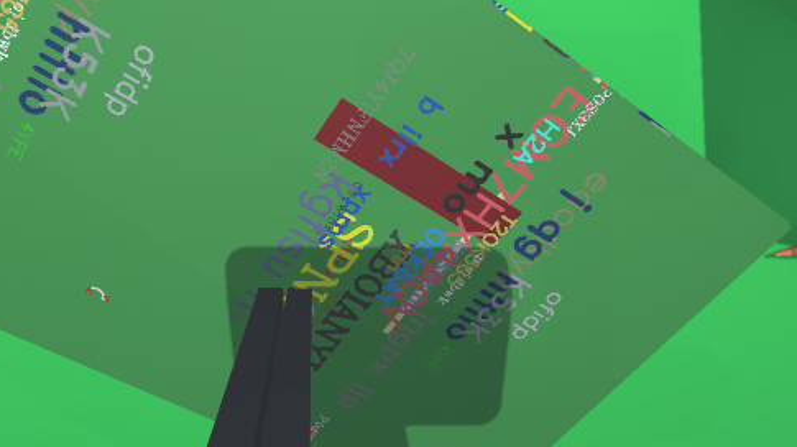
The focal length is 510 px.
- the book at (267,127) forward offset from the fingertips along the tool axis: 1.1 inches
- the book at (267,127) offset from gripper (L/R): left: 0.2 inches
- forward gap from fingertips along the tool axis to the point at (91,410): 2.3 inches
- end effector line-up move for the point at (677,114): right: 4.5 inches, then up: 1.1 inches
